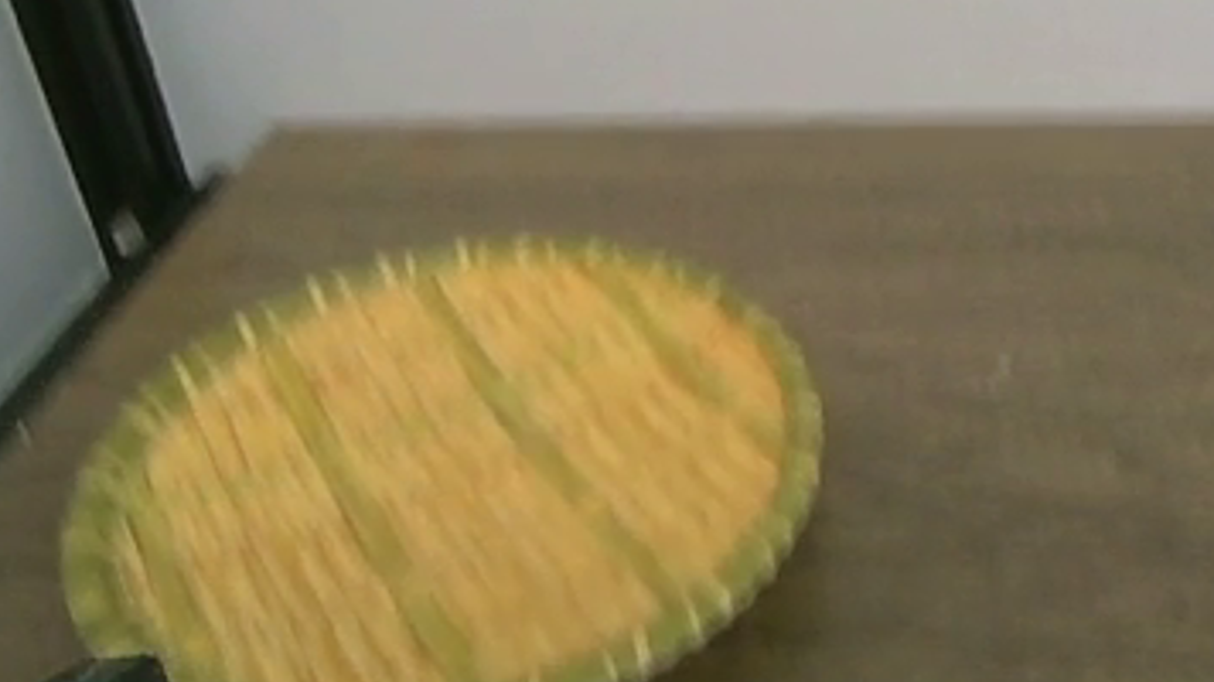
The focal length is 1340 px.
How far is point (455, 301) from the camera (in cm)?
38.8
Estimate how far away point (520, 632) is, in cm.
28.5
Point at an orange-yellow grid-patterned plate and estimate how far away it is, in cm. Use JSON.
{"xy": [421, 509], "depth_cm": 32.6}
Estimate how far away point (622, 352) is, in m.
0.369
